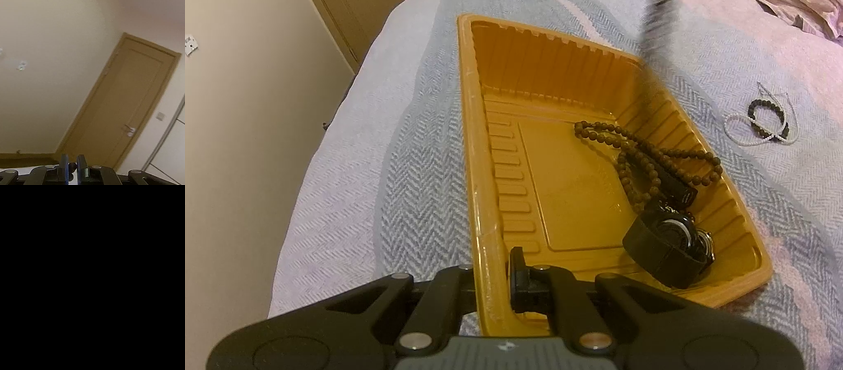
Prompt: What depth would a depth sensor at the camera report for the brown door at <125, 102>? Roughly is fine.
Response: 2.4 m.

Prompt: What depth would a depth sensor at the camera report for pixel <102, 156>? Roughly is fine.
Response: 2.3 m.

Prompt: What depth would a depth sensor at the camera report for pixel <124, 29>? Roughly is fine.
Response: 2.7 m.

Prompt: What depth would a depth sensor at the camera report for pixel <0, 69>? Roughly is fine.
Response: 1.4 m.

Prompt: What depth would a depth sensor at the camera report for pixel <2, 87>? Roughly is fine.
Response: 1.5 m.

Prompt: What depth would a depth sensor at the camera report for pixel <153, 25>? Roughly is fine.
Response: 2.5 m.

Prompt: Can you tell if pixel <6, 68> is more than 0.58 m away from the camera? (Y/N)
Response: Y.

